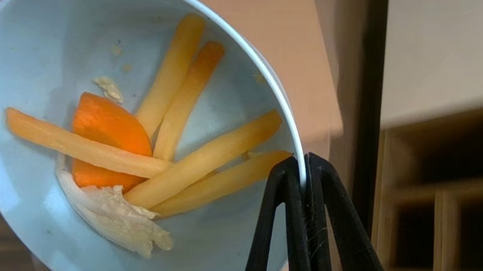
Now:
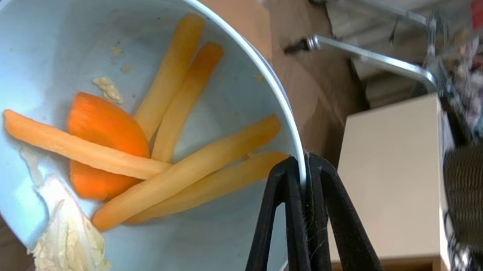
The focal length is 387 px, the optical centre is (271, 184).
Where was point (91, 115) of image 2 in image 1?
moved
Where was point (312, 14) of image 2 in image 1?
out of view
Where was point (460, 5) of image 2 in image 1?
out of view
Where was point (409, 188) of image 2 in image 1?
[478, 24]
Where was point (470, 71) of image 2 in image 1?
out of view
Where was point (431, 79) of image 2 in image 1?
out of view
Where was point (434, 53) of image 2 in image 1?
out of view
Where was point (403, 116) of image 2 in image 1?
out of view
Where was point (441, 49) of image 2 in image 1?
out of view
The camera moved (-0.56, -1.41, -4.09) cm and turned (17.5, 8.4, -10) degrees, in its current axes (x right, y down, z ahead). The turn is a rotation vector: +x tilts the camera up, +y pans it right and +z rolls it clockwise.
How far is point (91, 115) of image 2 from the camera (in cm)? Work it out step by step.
In image 1: it moved, so can't triangulate
Depth by eye ≈ 15.4 cm
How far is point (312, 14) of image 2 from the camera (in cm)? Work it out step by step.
In image 1: out of view, so can't triangulate
Depth by eye ≈ 132.4 cm
